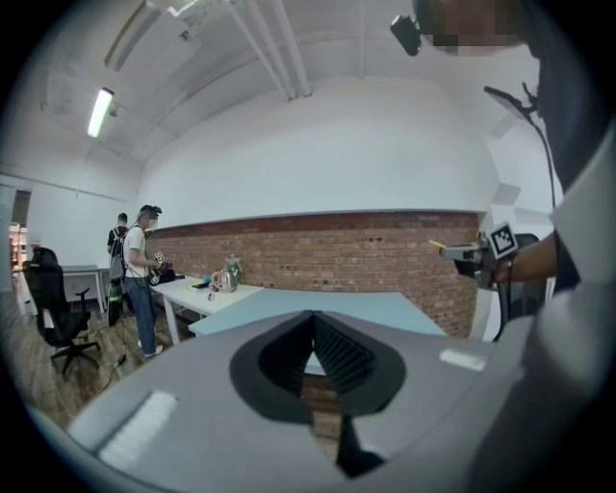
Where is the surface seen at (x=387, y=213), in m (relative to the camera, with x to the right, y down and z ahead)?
(0.639, -0.245, 1.093)

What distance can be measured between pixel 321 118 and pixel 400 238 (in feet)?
4.129

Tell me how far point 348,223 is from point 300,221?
15.94 inches

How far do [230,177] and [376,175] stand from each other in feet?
4.332

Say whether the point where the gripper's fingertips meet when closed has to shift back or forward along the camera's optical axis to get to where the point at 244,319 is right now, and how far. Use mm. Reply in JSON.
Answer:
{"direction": "forward", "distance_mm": 571}

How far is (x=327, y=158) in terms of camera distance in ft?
3.494

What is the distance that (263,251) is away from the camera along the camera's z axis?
4.296 ft

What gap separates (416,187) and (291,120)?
1.259m

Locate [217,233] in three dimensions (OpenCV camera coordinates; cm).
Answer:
(-100.3, -10.7, 143.8)

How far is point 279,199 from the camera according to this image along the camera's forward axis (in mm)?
1144

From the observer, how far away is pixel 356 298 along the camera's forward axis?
3.238 ft

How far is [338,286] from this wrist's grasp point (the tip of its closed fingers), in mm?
1112

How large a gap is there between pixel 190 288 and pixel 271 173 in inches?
48.50

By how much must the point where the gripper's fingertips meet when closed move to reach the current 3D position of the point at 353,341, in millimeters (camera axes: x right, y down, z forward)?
(16, -2, -44)

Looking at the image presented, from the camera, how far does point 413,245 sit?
1.041 meters

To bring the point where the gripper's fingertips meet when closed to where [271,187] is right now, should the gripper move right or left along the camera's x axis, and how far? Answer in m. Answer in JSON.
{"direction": "left", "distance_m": 0.319}

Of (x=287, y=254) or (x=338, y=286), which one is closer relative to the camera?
(x=338, y=286)

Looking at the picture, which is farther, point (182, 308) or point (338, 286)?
point (182, 308)

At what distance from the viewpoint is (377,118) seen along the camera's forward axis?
97.2cm

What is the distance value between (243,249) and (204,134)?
1684 millimetres

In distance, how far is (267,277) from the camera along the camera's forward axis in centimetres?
129.2

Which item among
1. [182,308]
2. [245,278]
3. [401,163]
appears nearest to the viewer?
[401,163]

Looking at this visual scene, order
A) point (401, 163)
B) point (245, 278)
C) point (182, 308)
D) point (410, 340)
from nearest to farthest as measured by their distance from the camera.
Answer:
1. point (410, 340)
2. point (401, 163)
3. point (245, 278)
4. point (182, 308)

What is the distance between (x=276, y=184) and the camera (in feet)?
3.783

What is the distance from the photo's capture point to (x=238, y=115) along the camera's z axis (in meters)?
1.308

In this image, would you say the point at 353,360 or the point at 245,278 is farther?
the point at 245,278

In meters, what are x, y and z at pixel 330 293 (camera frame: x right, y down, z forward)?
(0.174, 0.402, 1.131)
